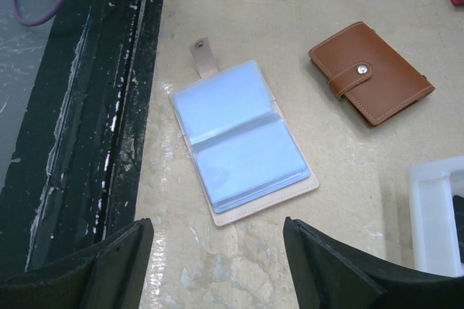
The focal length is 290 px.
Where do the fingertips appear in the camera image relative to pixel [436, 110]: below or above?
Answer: below
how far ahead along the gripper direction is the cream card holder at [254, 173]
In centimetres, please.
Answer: 9.9 centimetres
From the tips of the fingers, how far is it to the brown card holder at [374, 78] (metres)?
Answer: 0.228 metres
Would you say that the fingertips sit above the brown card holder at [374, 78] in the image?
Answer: no
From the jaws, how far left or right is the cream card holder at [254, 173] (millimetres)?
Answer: right by 33 millimetres
